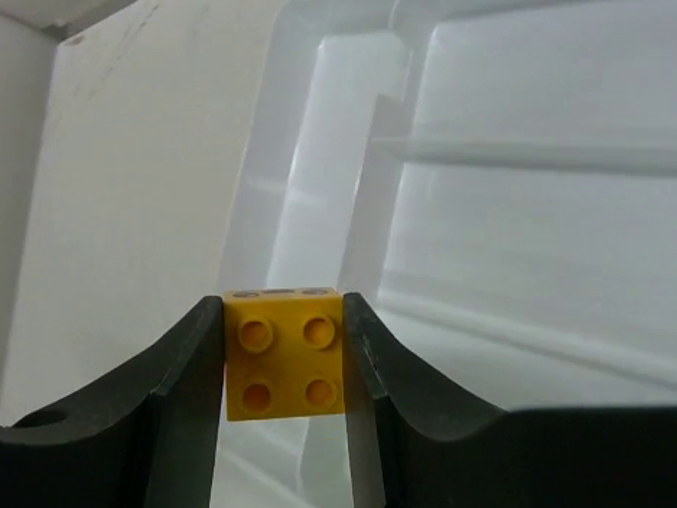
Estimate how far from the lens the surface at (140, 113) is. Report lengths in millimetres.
509 millimetres
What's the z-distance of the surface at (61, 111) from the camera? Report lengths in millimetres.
625 millimetres
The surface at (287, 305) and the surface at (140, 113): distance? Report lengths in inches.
16.8 inches
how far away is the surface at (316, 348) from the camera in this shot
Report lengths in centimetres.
14.1 centimetres
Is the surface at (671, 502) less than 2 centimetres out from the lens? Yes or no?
No
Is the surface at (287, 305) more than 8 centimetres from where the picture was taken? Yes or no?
Yes
